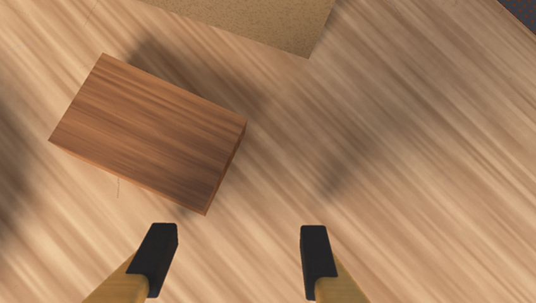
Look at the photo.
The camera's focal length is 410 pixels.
Input: Could you estimate how far the surface at 346,246 is from the fingertips of the gripper? No need to be exact.
Output: 2 inches
Input: Distance from the end of the fingers to the block at 150,133, please. No need to be exact.
Output: 2 inches
Input: Move the end effector until it points at the surface at 456,177 — how far in each direction, sideways and vertical? No need to be exact.
Output: right 4 inches, up 0 inches
Input: Is the surface at 187,43 less than 2 inches from where the fingers end? Return a boolean.
Output: false
